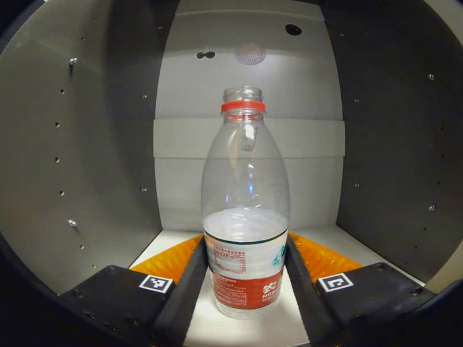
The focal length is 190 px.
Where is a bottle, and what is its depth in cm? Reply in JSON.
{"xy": [244, 177], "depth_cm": 10.8}
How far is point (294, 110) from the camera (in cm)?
31.1
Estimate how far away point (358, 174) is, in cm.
26.4
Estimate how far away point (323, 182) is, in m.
0.305
